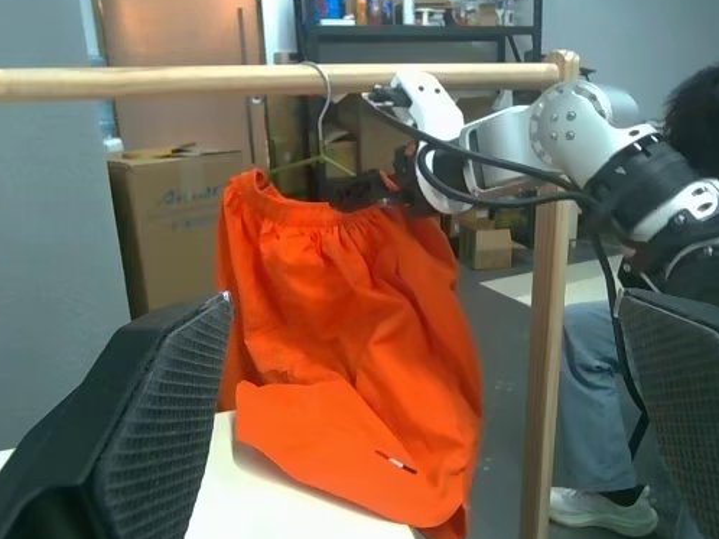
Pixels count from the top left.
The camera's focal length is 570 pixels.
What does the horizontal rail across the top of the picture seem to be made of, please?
It seems to be made of light-coloured wood.
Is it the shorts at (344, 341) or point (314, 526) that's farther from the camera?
the shorts at (344, 341)
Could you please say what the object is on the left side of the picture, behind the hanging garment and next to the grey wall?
A cardboard box
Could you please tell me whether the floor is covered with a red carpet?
No, the visible floor is plain grey with a pale area.
